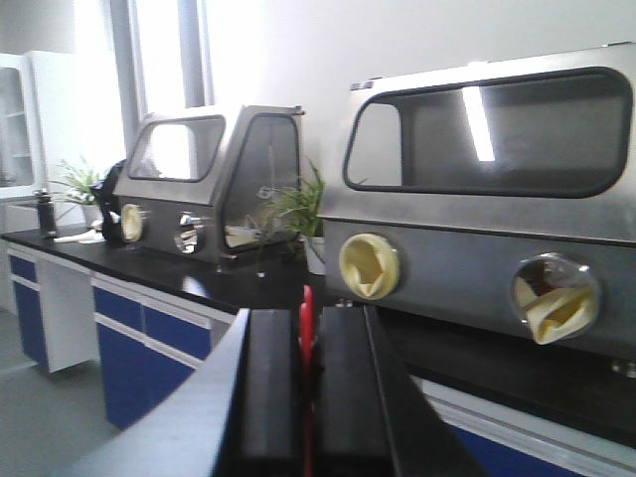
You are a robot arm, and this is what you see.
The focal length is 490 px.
1. Camera-to-point (128, 296) range, in cm? No need to be exact. Say it as you would aloud.
One hundred seventy-one centimetres
2. which is nearer, point (471, 69) or point (132, 329)
Point (471, 69)
3. Give me the depth of point (78, 250). (in cm) No need to be exact. Say it as you would aloud.
Two hundred seven centimetres
4. Point (433, 117) or point (97, 237), which one's closer?
Point (433, 117)
5. I want to know how far point (466, 25) is from the camera. (in cm) No need to be exact. Say it as you would aloud.
One hundred fifty-seven centimetres
6. distance from point (128, 296) to point (132, 329), in cm? No need to be exact. Say it as you would aloud.
Twelve centimetres
